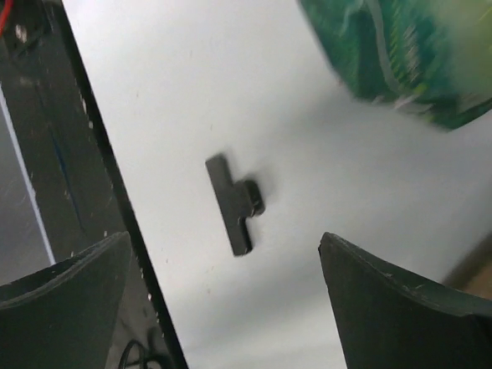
Moving straight along its axis, the tool tip reaches the level of the black clip seen at x=235, y=203 after 5 in.
